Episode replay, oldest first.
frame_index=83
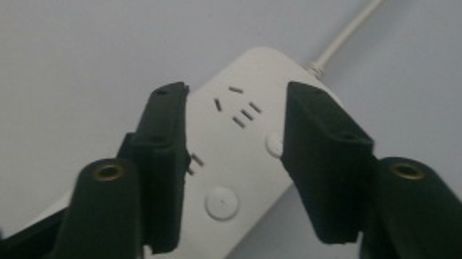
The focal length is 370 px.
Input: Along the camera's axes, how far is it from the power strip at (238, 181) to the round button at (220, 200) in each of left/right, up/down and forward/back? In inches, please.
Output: 0.4 in left, 0.3 in down, 0.3 in back.
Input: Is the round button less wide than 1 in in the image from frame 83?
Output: Yep.
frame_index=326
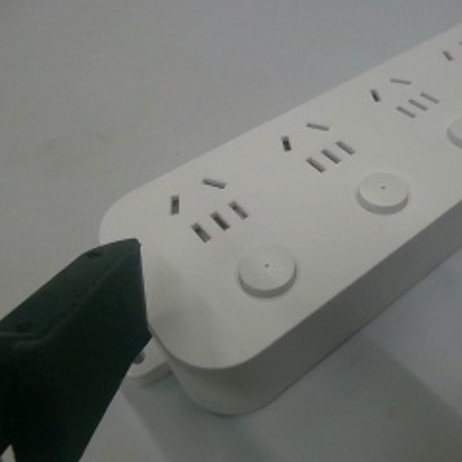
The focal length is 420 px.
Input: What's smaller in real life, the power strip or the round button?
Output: The round button.
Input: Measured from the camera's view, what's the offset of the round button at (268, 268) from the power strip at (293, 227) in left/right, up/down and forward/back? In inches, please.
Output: 0.3 in left, 0.4 in down, 0.4 in back.
